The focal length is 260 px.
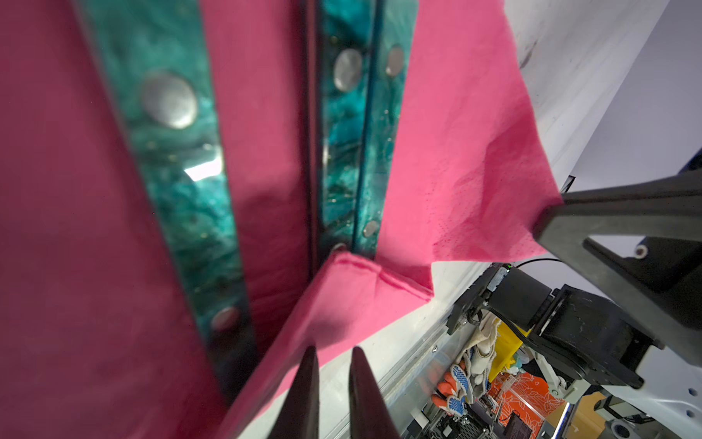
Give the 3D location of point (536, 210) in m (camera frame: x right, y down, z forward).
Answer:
(0.077, -0.003, 0.113)

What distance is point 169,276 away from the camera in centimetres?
5.4

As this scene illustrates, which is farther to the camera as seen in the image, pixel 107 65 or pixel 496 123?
pixel 496 123

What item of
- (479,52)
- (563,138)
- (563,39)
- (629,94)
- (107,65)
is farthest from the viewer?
(629,94)

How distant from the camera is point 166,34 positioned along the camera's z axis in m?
0.031

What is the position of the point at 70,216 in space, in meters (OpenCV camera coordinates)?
(-0.043, 0.000, 0.038)

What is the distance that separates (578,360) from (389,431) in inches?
14.12

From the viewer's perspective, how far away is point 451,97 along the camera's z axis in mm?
83

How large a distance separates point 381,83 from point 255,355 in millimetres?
79

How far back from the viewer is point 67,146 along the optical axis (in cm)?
3.4

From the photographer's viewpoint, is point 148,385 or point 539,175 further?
point 539,175

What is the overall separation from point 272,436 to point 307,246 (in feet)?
0.143

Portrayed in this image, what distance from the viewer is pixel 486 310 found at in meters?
0.383

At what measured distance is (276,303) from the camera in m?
0.083

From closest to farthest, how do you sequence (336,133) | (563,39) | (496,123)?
(336,133), (496,123), (563,39)

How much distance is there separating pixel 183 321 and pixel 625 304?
0.159 m

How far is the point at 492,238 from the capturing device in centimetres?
12.6

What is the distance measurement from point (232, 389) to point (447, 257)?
113 millimetres

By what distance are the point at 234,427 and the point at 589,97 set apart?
386mm

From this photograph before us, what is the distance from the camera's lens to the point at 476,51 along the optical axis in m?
0.077

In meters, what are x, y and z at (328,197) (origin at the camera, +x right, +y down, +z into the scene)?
(-0.006, -0.005, 0.064)

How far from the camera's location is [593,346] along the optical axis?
0.300 meters

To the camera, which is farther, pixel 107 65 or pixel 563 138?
pixel 563 138
